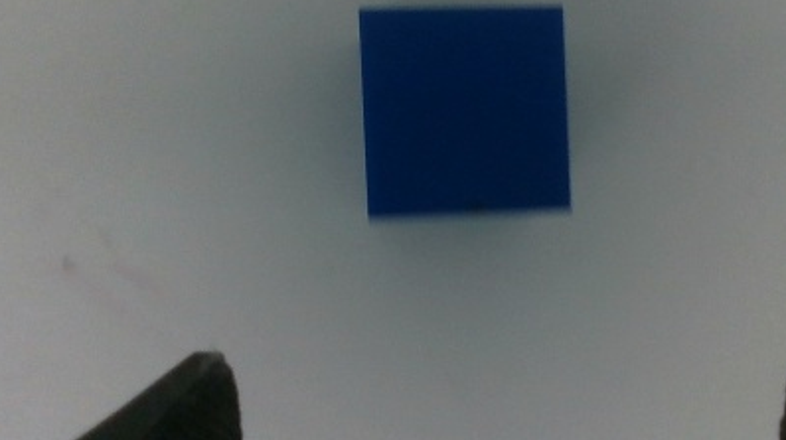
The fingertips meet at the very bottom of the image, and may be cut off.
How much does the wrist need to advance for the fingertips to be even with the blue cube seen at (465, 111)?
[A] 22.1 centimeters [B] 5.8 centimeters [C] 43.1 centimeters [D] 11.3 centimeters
[D]
